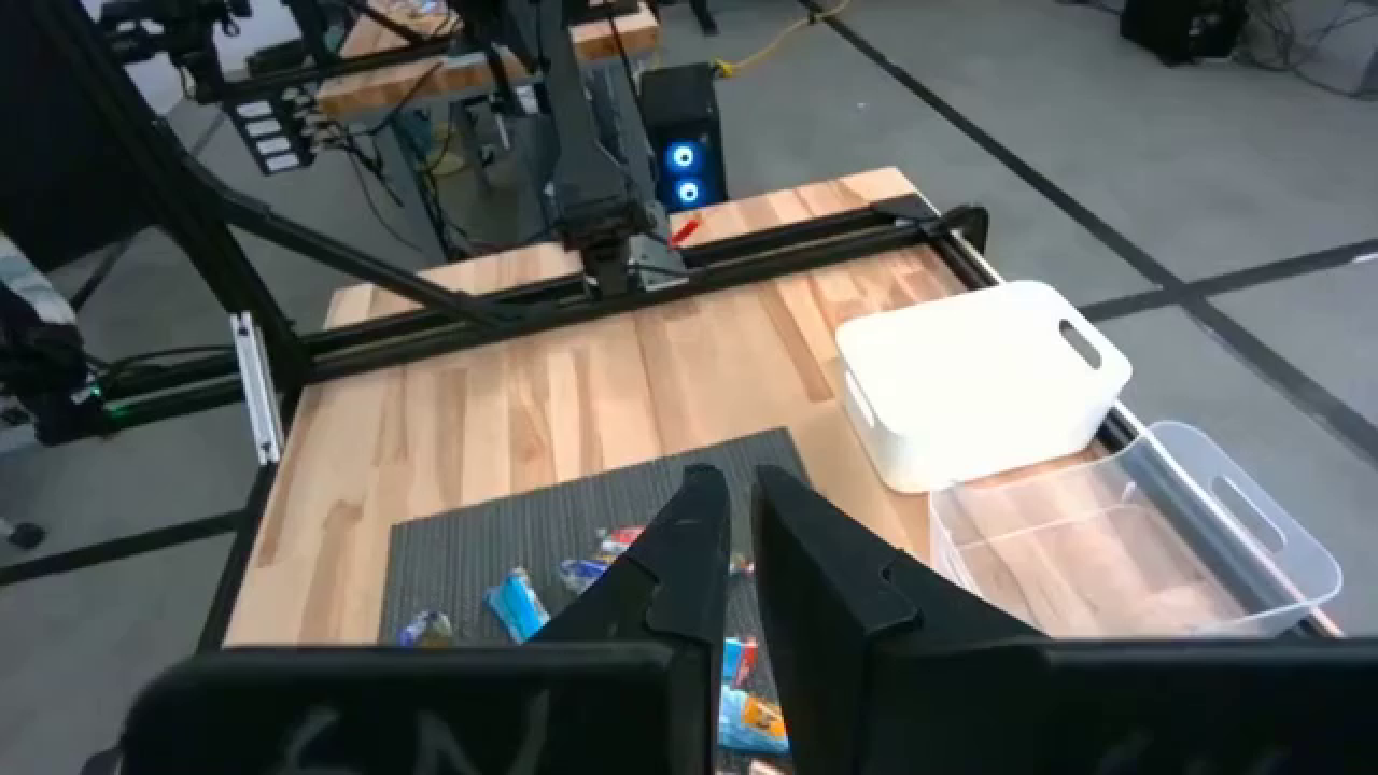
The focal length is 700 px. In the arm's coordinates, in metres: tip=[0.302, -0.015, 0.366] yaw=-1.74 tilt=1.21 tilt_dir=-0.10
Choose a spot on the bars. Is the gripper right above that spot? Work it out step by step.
Bars: at (528, 603)
Spot straight below the gripper: below the image
Gap right in the image ≈ -0.192 m
Gap up in the image ≈ 0.206 m
Image right, in the arm's axes = (cos(yaw), sin(yaw)) = (cos(-1.74), sin(-1.74)) = (-0.168, -0.986)
Image up, in the arm's axes = (-sin(yaw), cos(yaw)) = (0.986, -0.168)
Move = gap right × image right + gap up × image up = -0.192 × (-0.168, -0.986) + 0.206 × (0.986, -0.168) = (0.235, 0.155) m
Target = tip + move = (0.302, -0.015) + (0.235, 0.155) = (0.537, 0.140) m
Distance to move = √(0.235² + 0.155²) = 0.282 m
Lined up (within 0.02 m)? 0.282 ≥ 0.02, so no
